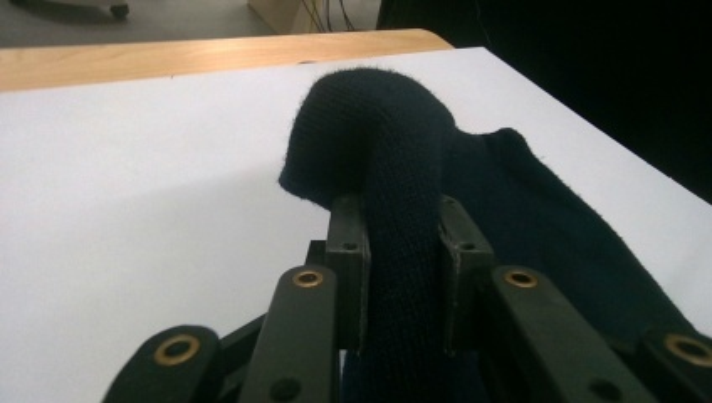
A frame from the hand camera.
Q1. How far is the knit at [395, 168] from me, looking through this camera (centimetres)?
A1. 9.2 centimetres

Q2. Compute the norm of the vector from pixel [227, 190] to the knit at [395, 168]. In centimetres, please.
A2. 15.8 centimetres

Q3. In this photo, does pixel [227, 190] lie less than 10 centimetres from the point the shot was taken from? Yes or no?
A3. No

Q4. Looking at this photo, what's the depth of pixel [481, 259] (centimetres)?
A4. 7.5 centimetres

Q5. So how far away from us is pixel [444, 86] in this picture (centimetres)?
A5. 39.0 centimetres

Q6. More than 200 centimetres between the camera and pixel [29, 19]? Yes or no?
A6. No

